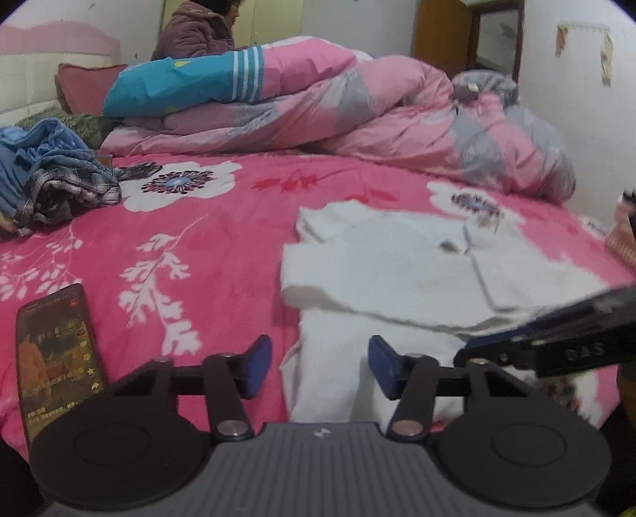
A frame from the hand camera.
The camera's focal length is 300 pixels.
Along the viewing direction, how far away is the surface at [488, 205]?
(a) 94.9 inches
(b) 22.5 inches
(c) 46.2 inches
b
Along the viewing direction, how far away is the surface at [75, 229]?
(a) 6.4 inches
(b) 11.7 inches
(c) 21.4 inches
b
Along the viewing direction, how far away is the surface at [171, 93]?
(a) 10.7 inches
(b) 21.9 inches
b
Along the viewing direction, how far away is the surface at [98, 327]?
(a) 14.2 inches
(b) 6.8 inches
b
